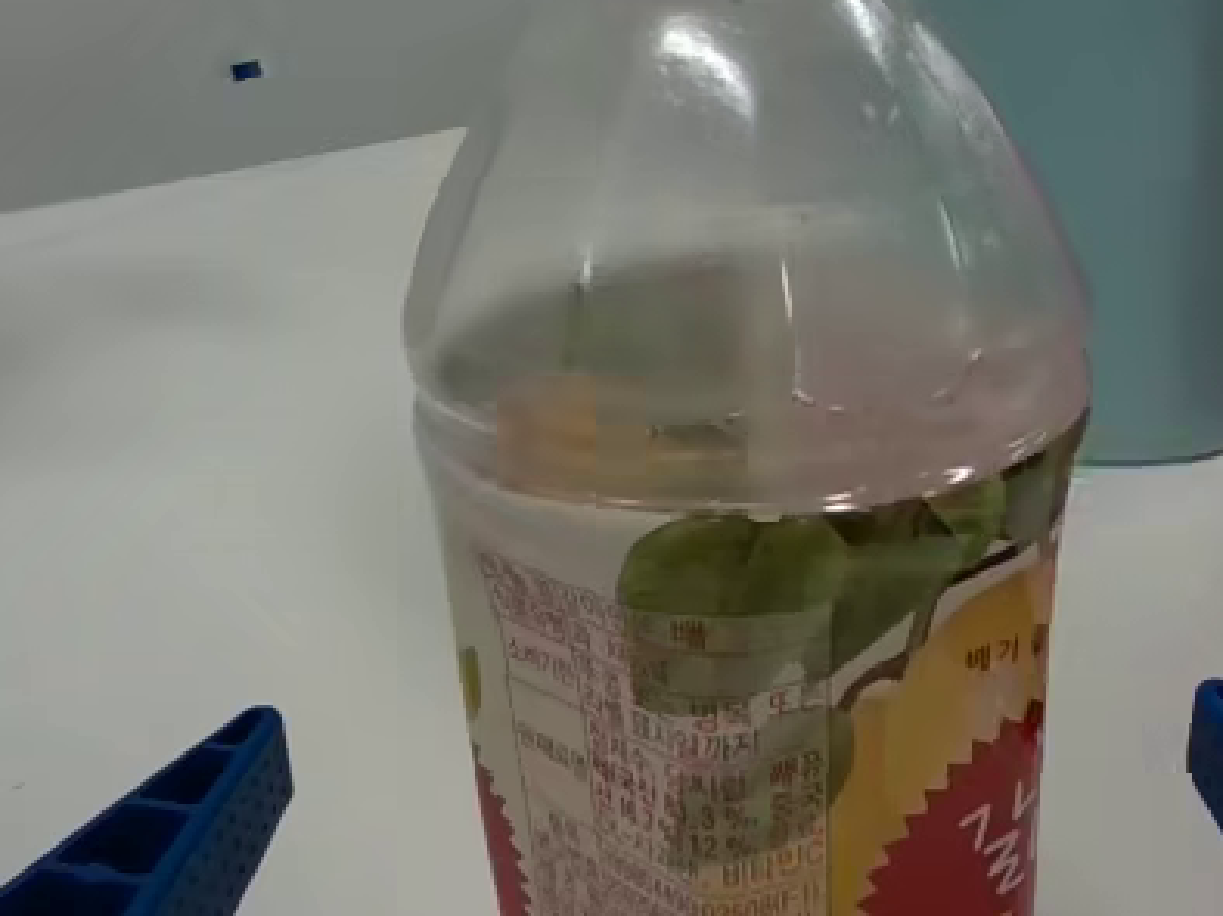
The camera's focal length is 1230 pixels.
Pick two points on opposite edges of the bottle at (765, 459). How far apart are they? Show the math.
Physical size ≈ 5.9 cm
Edge pixels: (423, 459), (1072, 459)
Apparent size = 1072 − 423 = 649 px
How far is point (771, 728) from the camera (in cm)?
10.5
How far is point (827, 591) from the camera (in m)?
0.100
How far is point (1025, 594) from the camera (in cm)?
11.1
